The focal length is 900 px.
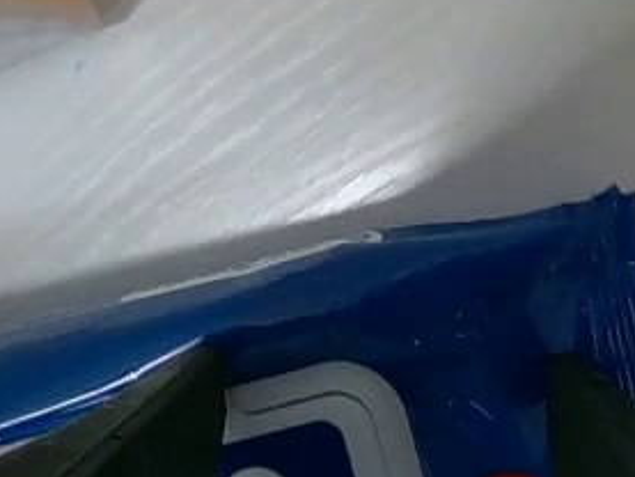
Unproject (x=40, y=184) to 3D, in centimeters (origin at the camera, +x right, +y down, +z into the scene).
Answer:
(-5.8, -1.1, 19.8)

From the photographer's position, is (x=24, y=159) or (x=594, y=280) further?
(x=24, y=159)

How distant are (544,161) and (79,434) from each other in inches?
3.61

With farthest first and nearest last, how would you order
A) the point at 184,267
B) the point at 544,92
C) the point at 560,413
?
the point at 184,267 > the point at 544,92 > the point at 560,413

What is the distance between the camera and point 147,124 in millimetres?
185

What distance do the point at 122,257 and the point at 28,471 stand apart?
0.102 meters

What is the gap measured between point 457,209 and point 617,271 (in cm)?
3.5

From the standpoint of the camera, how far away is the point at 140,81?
183 mm

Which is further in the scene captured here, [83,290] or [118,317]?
[83,290]

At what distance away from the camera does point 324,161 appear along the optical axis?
172 mm

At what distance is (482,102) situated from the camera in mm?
158

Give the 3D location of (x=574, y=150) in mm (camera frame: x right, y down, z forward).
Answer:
(45, -15, 154)

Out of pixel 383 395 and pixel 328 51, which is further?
pixel 328 51

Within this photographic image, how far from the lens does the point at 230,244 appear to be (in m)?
0.184

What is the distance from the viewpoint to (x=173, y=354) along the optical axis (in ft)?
0.487

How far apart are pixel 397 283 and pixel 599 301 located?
3.2cm

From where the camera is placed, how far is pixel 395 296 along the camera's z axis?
0.456 ft

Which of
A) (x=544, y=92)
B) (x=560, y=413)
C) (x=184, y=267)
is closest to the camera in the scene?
(x=560, y=413)

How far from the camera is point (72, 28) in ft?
0.577

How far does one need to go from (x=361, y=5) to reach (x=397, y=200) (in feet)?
0.118

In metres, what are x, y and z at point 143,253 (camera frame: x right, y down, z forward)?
(-0.036, 0.003, 0.192)

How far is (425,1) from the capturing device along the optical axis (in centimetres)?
15.8

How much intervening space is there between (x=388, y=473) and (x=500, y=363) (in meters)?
0.025
